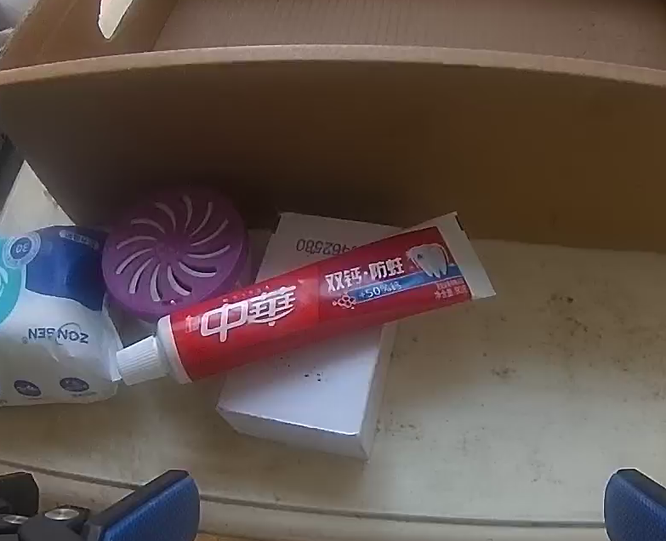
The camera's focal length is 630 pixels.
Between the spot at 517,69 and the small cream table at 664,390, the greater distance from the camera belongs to the small cream table at 664,390.
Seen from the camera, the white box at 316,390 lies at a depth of 0.248 meters.
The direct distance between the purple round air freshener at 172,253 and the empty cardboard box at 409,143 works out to 0.111 meters.
